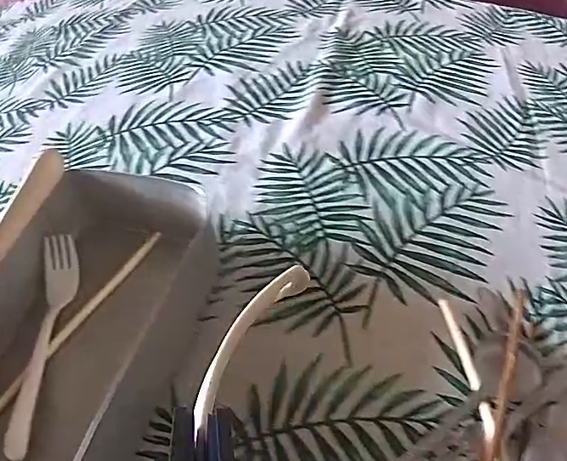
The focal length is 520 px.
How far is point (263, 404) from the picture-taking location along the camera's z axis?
0.265 metres

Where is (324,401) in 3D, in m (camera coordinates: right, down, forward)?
(0.023, 0.089, 0.264)

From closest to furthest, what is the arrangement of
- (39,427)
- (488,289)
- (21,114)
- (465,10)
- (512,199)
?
(39,427) → (488,289) → (512,199) → (21,114) → (465,10)

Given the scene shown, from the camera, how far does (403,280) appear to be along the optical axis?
12.39 inches

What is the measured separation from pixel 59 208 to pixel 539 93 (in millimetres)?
430

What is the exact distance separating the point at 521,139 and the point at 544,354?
198 millimetres

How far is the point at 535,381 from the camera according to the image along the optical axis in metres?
0.262

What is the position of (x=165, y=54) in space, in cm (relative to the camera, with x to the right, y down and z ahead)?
(-11.9, -18.8, 52.4)

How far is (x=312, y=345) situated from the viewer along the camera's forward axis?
287 mm

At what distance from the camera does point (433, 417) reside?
0.255 meters

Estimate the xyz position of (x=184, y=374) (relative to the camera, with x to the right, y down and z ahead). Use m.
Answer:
(-0.054, 0.080, 0.279)

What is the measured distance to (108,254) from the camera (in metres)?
0.337

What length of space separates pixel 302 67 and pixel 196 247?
272mm

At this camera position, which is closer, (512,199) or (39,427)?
(39,427)

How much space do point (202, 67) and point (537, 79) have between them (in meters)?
0.333

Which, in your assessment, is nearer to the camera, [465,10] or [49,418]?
[49,418]

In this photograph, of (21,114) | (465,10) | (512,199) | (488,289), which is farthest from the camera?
(465,10)

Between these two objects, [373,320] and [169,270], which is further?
[169,270]

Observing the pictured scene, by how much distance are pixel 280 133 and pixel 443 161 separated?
0.422 feet

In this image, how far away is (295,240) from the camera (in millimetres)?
340

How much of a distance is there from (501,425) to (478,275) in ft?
0.338

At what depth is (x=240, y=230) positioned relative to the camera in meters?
0.347

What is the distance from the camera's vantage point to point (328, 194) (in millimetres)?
366
